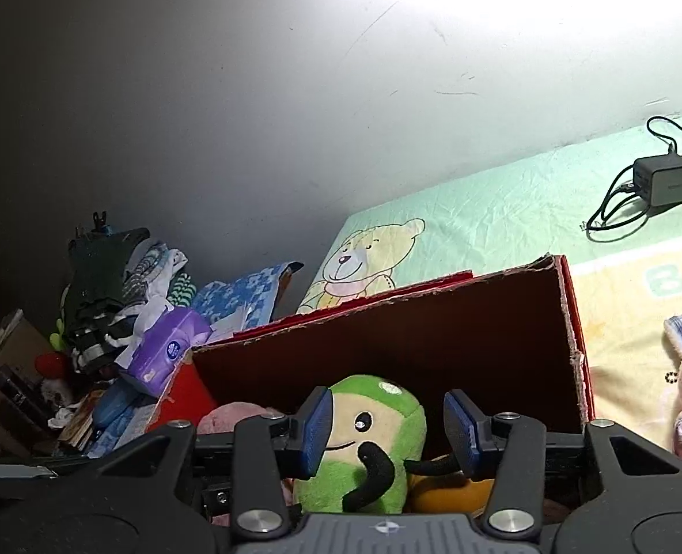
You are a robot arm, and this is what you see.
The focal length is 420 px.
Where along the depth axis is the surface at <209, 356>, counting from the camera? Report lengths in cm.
Somewhere near 32.7 centimetres.

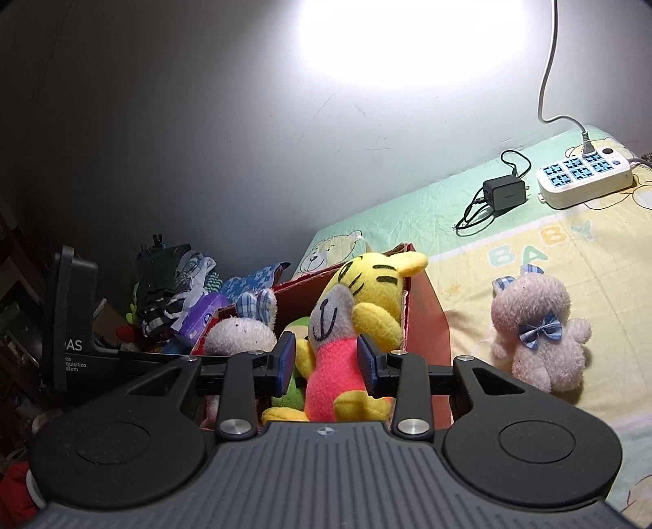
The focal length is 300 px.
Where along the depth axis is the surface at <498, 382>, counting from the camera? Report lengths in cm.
Somewhere near 7.2 centimetres.

